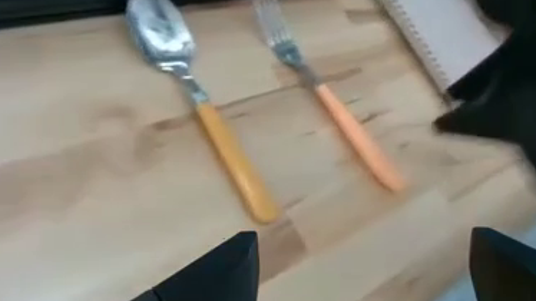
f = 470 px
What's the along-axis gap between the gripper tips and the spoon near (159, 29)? ~10.2 inches
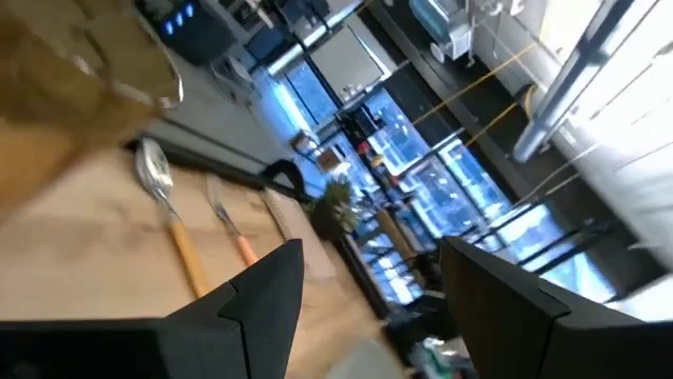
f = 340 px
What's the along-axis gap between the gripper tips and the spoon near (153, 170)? ~9.7 inches
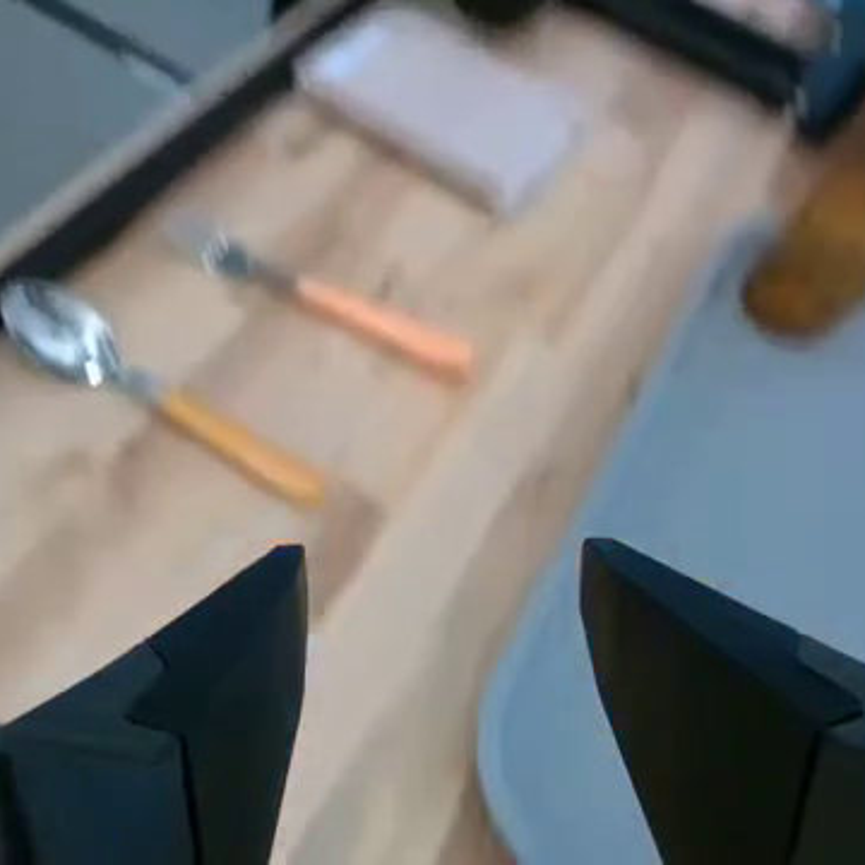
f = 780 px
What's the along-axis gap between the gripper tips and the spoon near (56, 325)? ~12.0 inches
